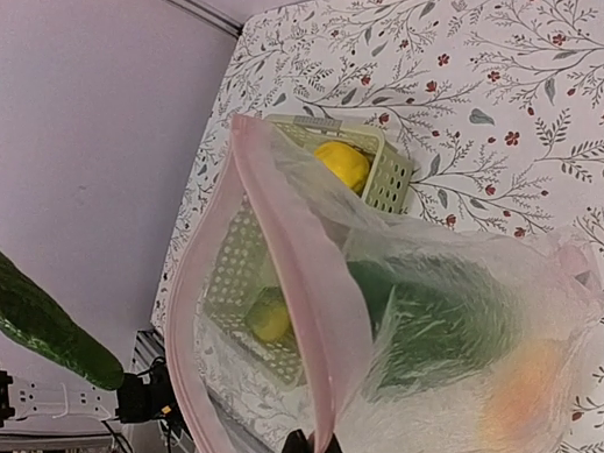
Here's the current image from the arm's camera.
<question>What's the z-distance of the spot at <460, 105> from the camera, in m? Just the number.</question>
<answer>0.415</answer>
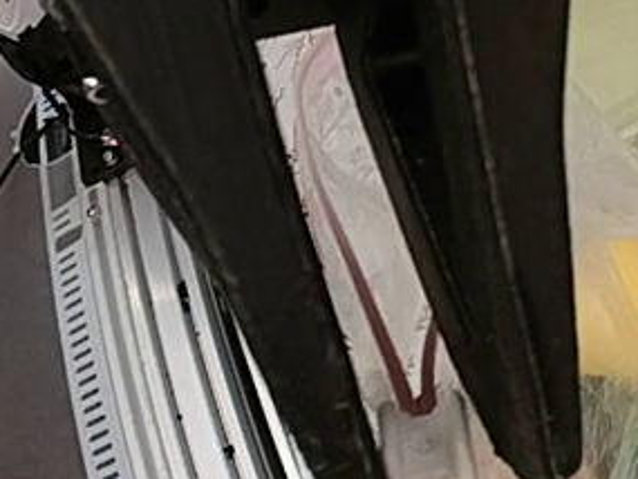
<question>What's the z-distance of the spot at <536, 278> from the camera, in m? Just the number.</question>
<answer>0.067</answer>
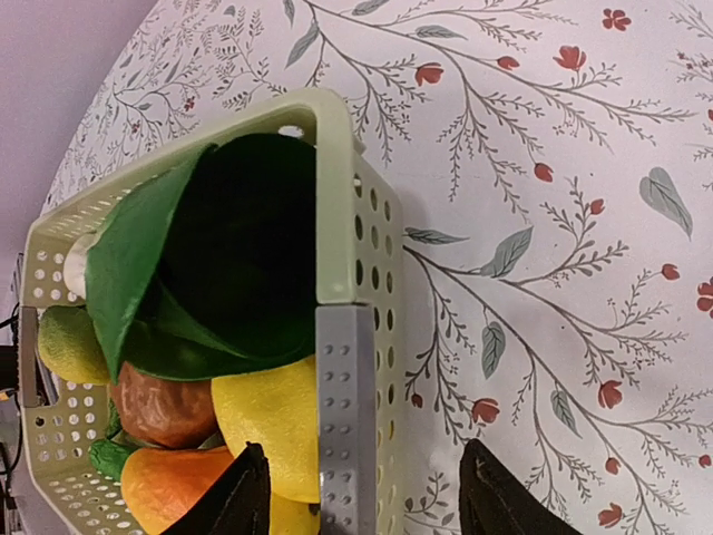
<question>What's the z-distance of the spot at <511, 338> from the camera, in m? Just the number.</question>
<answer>0.145</answer>
